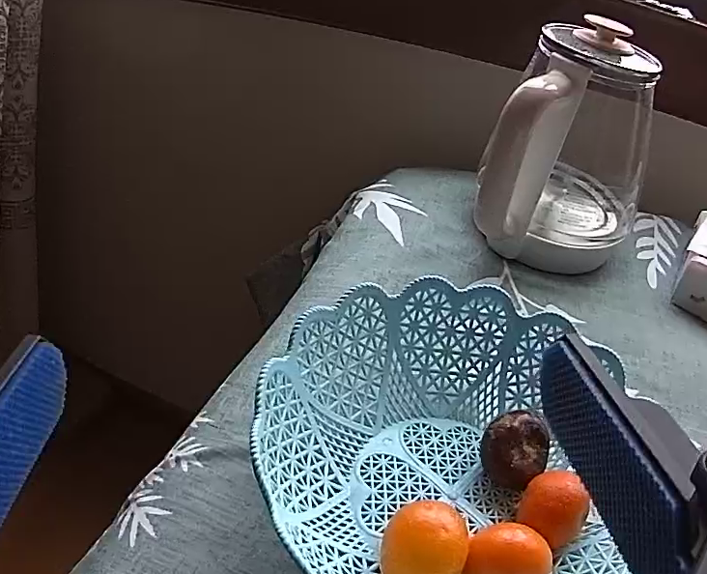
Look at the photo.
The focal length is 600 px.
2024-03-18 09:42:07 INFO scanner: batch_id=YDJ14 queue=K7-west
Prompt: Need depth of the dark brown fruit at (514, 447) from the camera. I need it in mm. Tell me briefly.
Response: Around 288mm.

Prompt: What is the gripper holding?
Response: The gripper is open and isn't holding anything.

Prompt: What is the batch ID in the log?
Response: YDJ14

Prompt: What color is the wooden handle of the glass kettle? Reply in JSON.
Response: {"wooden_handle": false, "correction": "The kettle's handle looks like smooth, pale plastic, not wood."}

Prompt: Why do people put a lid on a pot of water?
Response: A lid traps heat, so the water boils faster.

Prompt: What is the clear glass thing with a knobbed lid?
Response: An electric kettle

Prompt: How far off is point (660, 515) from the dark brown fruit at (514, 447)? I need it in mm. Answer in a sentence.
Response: I'd say 223mm.

